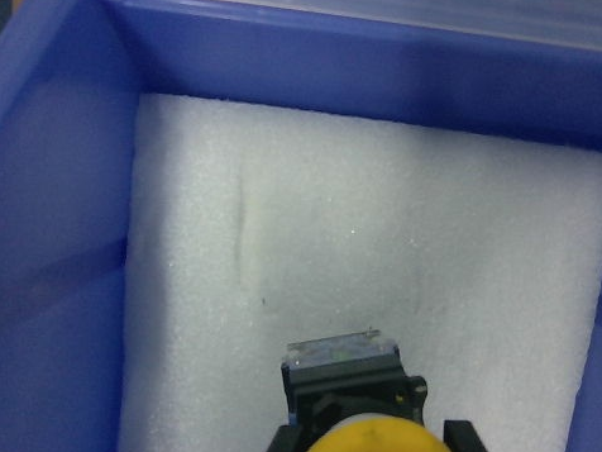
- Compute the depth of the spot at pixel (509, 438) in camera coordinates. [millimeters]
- Close to 212 mm.
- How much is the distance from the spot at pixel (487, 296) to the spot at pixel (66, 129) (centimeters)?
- 14.7 cm
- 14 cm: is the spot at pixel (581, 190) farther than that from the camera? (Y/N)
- Y
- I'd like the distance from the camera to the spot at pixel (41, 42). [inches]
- Its depth is about 5.6 in.
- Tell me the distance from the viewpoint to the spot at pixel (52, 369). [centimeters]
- Close to 16.3 cm.
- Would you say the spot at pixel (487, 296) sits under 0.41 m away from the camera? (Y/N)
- Y
